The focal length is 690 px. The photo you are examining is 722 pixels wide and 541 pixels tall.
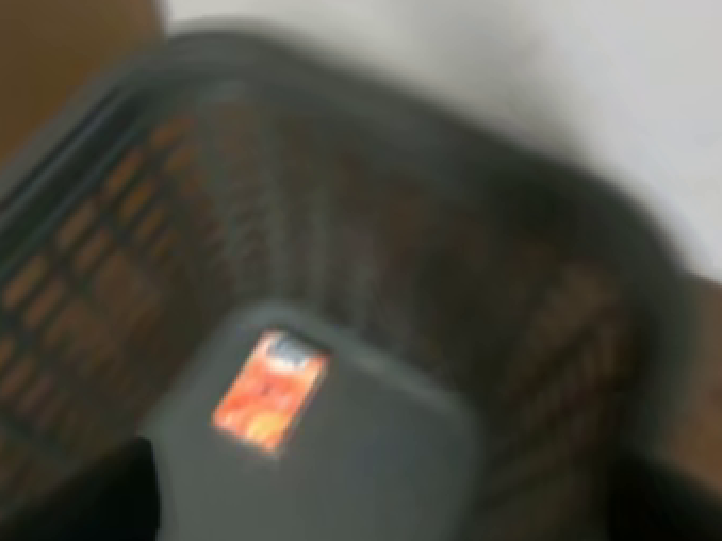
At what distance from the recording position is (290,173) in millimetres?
388

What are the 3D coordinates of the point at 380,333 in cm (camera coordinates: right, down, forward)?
(1.4, 4.5, 50.7)

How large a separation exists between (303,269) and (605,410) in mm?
233

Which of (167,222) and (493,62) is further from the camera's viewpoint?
(493,62)

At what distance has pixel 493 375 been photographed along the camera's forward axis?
45.4 centimetres

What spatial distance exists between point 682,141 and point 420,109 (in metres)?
0.28

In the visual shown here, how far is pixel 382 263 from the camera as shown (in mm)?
420

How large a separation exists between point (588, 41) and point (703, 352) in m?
0.27

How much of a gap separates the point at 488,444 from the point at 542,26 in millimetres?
300

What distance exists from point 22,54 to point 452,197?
1.171 feet

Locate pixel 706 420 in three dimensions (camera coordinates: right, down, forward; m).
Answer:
(0.275, 0.119, 0.550)

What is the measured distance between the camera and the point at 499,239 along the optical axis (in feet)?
1.13

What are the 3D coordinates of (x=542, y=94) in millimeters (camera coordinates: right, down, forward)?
(143, -138, 533)

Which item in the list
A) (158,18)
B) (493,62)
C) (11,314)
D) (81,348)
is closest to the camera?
(11,314)

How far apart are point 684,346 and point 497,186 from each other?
4.16 inches

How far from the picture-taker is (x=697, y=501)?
7.3cm

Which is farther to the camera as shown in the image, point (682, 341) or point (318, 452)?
point (318, 452)

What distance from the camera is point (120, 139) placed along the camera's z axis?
1.076 feet

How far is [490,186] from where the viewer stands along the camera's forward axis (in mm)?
321

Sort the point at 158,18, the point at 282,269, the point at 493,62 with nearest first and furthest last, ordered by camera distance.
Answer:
1. the point at 282,269
2. the point at 493,62
3. the point at 158,18

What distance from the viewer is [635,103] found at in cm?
49.8

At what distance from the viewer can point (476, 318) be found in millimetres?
415

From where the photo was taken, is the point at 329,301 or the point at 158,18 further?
the point at 158,18
